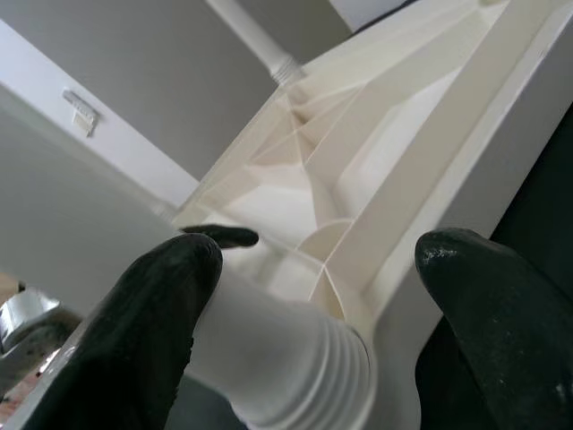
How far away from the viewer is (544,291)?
0.210 feet

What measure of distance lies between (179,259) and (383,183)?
10.5cm

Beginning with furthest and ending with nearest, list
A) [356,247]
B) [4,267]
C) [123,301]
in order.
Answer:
1. [356,247]
2. [4,267]
3. [123,301]

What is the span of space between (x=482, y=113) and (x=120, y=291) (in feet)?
0.545

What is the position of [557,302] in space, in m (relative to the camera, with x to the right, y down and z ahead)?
(0.046, 0.016, 0.061)

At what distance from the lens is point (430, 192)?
15.3 cm

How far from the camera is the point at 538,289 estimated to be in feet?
0.211

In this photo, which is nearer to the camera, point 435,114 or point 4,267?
point 4,267

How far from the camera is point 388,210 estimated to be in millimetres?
151

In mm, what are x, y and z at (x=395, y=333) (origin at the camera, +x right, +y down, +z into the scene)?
(36, 41, 121)

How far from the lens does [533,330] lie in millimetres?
62

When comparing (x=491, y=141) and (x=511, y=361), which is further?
(x=491, y=141)

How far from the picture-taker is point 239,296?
0.103 m

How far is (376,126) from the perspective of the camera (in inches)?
10.76

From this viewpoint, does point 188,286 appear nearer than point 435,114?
Yes

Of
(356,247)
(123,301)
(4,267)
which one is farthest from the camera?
(356,247)

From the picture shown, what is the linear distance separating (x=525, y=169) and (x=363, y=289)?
8.9 cm

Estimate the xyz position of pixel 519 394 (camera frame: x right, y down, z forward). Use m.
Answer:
(0.040, 0.032, 0.063)

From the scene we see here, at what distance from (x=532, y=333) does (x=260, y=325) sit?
6.6 cm

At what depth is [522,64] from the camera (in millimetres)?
164

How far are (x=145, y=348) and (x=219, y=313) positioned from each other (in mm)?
37

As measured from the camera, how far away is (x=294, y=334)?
108 millimetres

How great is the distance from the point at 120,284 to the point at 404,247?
0.104 m
